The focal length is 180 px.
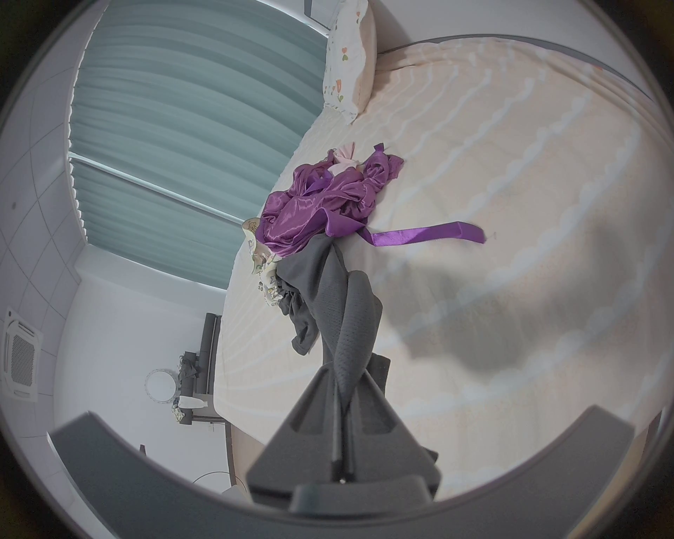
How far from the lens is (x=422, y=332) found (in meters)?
0.163

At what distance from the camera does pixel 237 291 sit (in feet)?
3.515

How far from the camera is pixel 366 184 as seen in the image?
261mm

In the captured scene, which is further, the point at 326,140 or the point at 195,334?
the point at 195,334

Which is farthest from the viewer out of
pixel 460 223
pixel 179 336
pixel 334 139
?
pixel 179 336

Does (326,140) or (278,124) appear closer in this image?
(326,140)

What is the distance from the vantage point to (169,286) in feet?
7.055

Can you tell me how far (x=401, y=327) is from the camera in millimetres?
183

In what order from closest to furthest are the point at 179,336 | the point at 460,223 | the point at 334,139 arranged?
the point at 460,223 → the point at 334,139 → the point at 179,336

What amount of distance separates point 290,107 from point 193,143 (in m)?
0.858

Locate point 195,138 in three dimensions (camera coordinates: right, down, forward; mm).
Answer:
(-1154, -1080, 1042)

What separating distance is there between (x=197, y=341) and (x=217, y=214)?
6.735 feet

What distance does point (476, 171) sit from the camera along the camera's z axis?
0.515ft

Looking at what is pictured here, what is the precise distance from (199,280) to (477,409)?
3.360 meters

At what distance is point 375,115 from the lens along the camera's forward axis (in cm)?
36.8

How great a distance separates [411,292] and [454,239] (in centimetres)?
7.0

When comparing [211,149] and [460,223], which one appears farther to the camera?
[211,149]

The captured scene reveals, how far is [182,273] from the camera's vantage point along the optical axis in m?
2.309

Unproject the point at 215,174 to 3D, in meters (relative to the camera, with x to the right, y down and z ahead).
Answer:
(-1.104, -0.871, 1.348)

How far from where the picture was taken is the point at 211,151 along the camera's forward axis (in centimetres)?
117.8

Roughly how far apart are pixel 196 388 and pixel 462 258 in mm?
3009

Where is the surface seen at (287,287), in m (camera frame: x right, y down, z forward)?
(-0.098, 0.035, 0.358)

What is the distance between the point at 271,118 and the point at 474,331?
1669 mm
